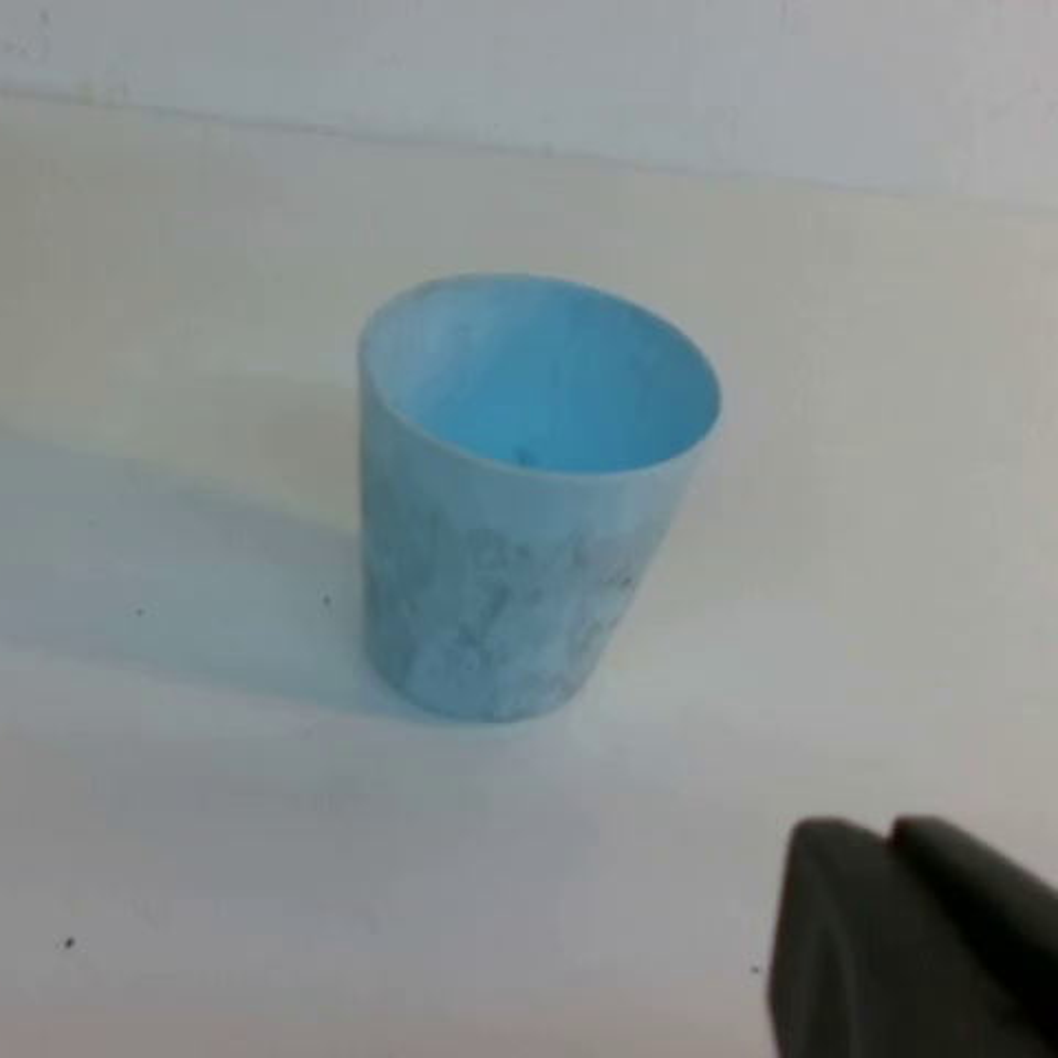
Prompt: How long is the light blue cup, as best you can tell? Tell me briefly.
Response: About 0.106 meters, I think.

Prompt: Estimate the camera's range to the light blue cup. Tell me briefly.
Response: Somewhere near 0.338 meters.

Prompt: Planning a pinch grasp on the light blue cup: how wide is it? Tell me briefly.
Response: I'd put it at 0.069 meters.

